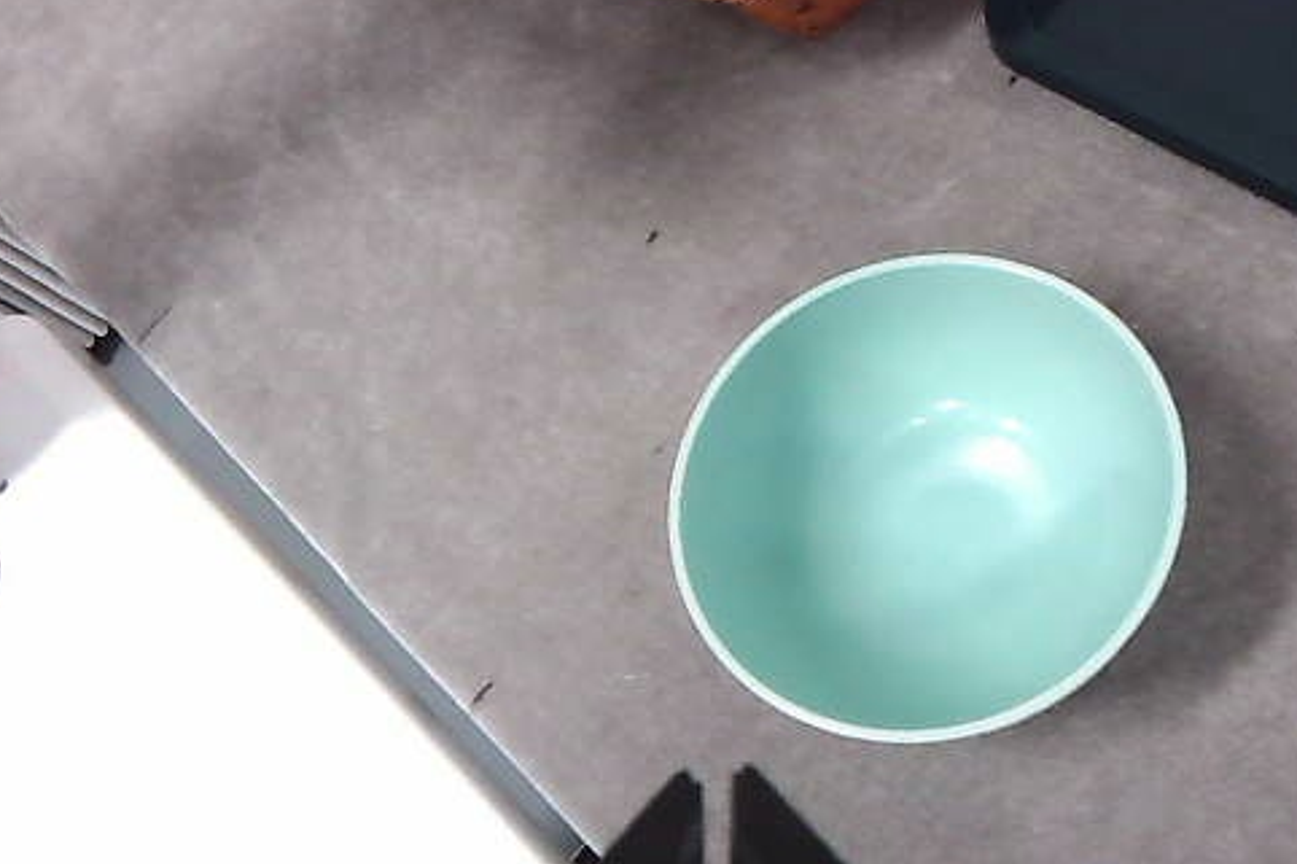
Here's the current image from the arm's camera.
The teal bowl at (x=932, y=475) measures 12.2 cm across.
